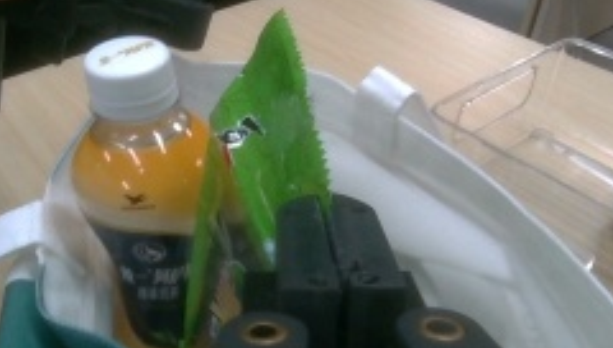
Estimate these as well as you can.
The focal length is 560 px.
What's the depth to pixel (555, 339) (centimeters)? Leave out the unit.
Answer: 20.0
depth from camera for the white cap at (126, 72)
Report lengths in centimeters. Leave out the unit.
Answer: 17.9
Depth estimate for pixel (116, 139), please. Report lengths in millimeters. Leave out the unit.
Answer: 191
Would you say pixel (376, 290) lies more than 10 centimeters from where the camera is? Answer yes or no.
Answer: No.
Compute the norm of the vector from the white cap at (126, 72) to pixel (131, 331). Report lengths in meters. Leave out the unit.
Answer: 0.115
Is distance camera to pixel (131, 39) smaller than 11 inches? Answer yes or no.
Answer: Yes.
